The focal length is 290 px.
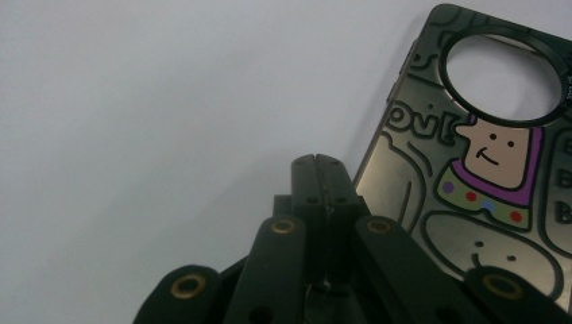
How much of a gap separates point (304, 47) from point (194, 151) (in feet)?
0.254

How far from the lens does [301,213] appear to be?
0.077 meters

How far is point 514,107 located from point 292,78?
0.346ft

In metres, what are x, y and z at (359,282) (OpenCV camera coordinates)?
(0.018, 0.030, 0.073)

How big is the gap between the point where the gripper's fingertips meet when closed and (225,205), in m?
0.037

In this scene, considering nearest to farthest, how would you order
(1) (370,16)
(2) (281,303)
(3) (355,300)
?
(2) (281,303) → (3) (355,300) → (1) (370,16)

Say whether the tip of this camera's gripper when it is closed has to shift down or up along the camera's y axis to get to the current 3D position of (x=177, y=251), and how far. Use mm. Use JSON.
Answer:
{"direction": "down", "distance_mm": 28}

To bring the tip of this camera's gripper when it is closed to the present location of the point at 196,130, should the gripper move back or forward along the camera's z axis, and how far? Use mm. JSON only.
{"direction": "forward", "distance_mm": 22}

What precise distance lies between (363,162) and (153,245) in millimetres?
92

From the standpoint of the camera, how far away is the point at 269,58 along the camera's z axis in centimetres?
15.1

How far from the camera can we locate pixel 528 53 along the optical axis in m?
0.146

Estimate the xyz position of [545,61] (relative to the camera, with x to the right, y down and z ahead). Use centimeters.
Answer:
(12.8, -5.0, 14.4)

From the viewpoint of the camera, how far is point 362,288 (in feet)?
0.231

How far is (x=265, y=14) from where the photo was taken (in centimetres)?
16.3

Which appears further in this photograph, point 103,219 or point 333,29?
point 333,29

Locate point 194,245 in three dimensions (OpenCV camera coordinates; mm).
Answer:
(-36, 33, 115)

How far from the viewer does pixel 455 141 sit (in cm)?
12.4

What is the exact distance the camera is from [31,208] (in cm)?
12.2

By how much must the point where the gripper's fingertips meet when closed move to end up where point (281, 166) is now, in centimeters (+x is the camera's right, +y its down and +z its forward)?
(-1.2, -0.6, 1.4)

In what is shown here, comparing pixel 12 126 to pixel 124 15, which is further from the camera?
pixel 124 15

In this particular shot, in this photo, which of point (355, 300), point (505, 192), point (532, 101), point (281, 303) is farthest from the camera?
point (532, 101)

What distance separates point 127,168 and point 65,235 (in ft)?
0.115

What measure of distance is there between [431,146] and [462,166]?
1.6cm

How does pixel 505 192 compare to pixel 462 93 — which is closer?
pixel 505 192

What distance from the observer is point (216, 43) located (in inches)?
6.10

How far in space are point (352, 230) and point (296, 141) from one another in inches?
2.62

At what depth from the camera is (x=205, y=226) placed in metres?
0.118
